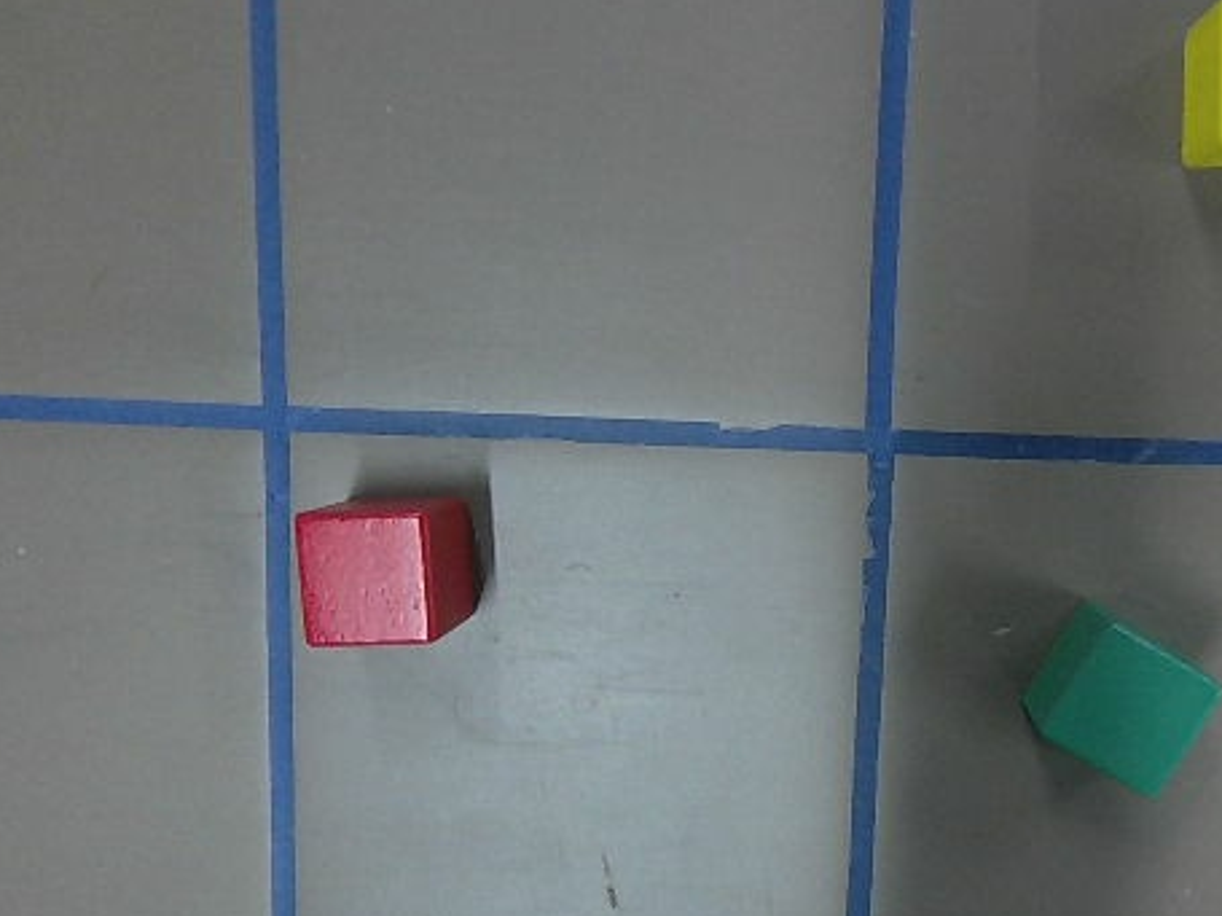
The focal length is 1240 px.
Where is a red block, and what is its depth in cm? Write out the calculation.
Location: (388, 570)
Endpoints: (303, 575), (477, 568)
Size in pixels = √((477 − 303)² + (575 − 568)²) = 174 px
True size ≈ 6.5 cm
Distance from the camera = focal length × true size ÷ size in pixels = 1240 × 6.5 ÷ 174 = 46.3 cm
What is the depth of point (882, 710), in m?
0.502
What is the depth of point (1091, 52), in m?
0.461
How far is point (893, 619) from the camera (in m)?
0.496
